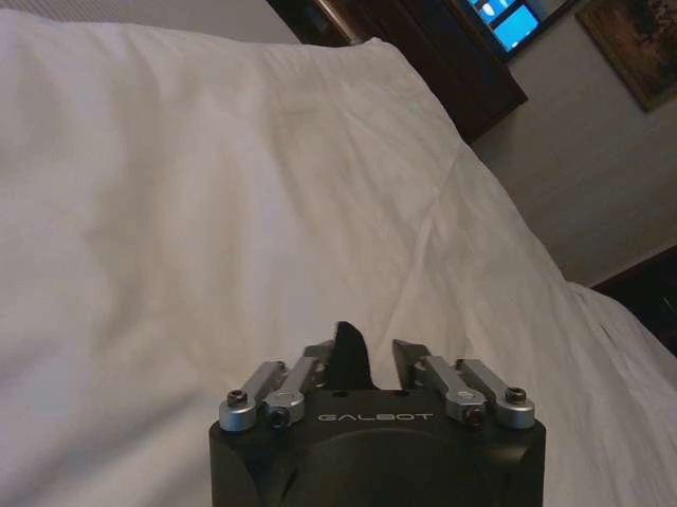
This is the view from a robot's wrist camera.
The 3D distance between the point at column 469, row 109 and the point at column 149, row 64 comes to 258.7 cm.
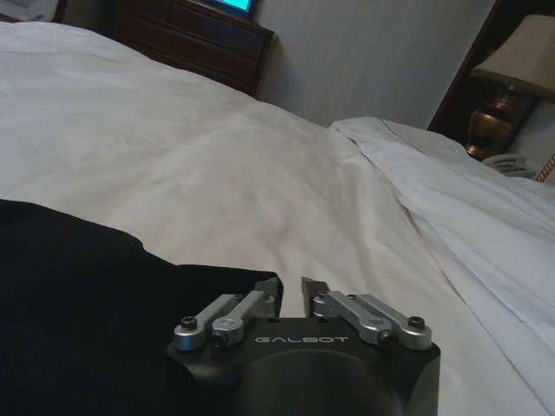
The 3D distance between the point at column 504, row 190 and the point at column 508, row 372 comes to 39.6 cm.
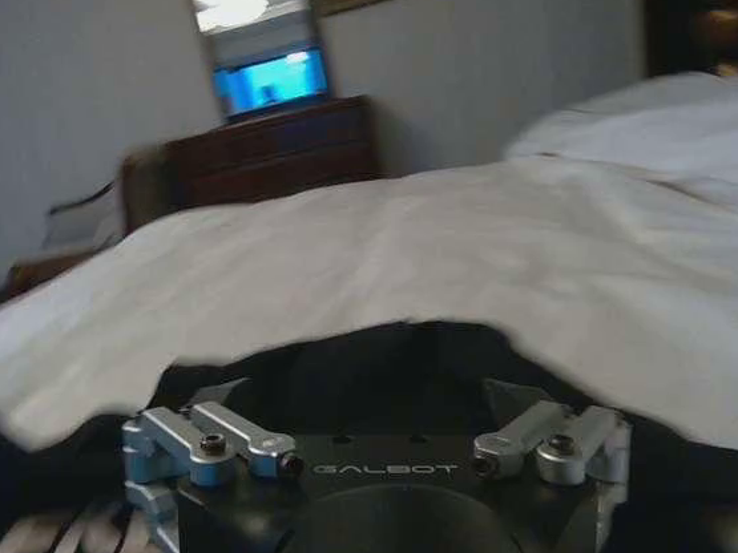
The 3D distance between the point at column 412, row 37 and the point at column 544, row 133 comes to 215.2 cm.
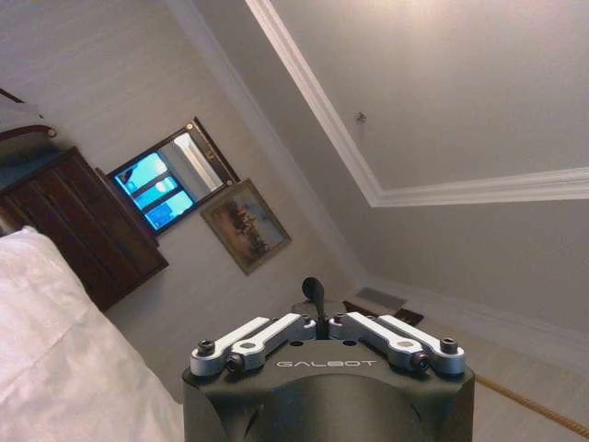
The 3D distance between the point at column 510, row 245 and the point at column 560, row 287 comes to 34.0 cm.
